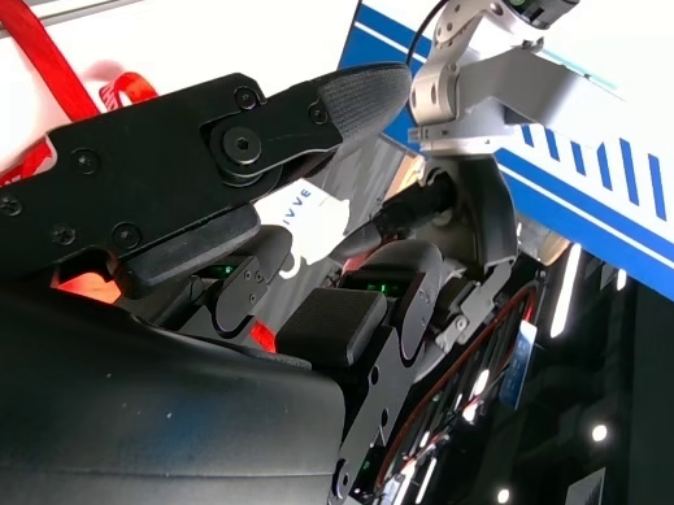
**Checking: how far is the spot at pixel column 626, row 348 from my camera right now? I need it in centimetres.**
305.6 centimetres.

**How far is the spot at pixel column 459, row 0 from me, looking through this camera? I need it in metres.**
0.371 metres.

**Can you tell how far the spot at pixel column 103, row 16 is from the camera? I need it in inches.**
10.5 inches.

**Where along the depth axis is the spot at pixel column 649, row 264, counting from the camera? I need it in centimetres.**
106.2 centimetres.

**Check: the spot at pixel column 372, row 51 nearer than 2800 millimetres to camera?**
Yes.

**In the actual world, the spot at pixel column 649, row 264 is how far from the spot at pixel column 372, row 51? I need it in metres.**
0.755 metres.

